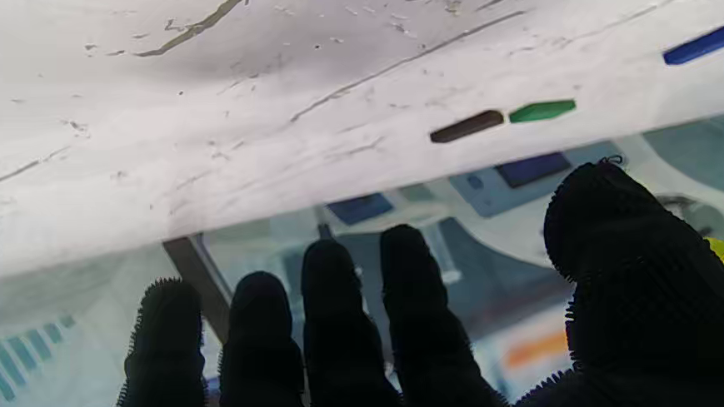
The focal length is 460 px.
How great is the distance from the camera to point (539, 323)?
2.322 feet

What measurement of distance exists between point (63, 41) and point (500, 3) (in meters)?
0.114

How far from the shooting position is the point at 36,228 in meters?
0.283

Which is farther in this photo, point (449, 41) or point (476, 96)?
point (476, 96)

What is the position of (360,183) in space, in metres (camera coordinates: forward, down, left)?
(0.404, -0.017, 0.001)

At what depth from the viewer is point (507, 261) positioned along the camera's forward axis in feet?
2.365

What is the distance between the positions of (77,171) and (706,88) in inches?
17.44

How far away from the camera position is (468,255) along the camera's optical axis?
71.7cm

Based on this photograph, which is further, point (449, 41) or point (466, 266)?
point (466, 266)

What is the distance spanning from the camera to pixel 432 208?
72.9cm

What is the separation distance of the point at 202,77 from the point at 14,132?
0.205 ft

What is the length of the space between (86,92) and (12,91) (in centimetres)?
1.6

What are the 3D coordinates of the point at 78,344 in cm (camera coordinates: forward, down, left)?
(60.8, 18.4, 36.7)

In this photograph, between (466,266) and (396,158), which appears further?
(466,266)

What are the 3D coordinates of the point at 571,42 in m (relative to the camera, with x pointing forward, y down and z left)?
(0.182, -0.065, -0.085)

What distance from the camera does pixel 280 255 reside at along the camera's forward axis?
2.217 feet

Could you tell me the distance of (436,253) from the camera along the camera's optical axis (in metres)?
0.711

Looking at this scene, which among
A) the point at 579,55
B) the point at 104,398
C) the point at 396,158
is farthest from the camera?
the point at 104,398

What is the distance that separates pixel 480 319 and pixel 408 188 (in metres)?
0.234

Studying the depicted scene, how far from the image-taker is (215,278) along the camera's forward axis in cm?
65.4

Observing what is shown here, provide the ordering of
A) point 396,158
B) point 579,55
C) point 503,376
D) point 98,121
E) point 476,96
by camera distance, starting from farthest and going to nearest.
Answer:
point 503,376 > point 396,158 > point 476,96 > point 579,55 > point 98,121

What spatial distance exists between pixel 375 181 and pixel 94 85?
296mm

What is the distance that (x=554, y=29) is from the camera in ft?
0.546
